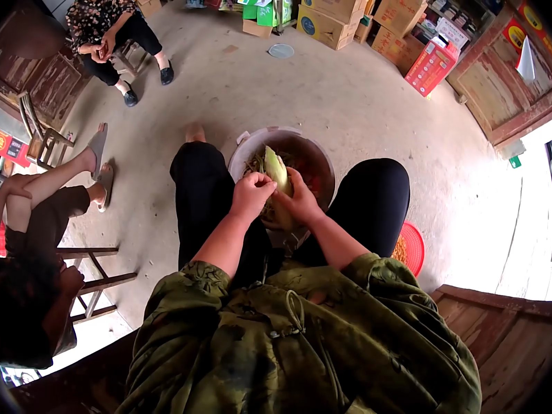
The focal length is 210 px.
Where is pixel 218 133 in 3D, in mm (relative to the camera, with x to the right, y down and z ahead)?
(-279, -353, 958)

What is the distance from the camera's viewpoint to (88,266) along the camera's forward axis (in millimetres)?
852

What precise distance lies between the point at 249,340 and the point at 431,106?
66.58 inches

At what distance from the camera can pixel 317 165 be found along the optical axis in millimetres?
705

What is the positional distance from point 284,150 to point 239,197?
1.208 ft

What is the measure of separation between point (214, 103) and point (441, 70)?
1.414 meters

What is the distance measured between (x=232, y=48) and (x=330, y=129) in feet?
2.830

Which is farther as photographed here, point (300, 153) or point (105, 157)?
point (105, 157)

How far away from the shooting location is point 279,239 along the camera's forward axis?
890 millimetres

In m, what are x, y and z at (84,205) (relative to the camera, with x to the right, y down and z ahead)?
(-0.922, 0.003, 0.711)

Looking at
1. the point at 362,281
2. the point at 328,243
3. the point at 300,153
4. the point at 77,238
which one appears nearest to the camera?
the point at 362,281

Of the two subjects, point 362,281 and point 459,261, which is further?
point 459,261

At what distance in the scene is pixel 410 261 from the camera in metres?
0.869

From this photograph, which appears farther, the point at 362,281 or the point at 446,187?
the point at 446,187

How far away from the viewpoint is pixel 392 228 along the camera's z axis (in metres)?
0.480

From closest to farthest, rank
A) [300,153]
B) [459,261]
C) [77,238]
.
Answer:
[300,153], [77,238], [459,261]

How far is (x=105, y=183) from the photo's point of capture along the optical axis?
34.47 inches

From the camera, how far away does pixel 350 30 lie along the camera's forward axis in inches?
38.20

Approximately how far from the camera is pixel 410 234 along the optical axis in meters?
0.864

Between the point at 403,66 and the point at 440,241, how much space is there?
120.8 centimetres

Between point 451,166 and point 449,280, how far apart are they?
738 mm

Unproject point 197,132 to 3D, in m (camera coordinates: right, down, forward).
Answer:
(-0.352, -0.333, 0.866)

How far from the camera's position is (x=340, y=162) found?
971 millimetres
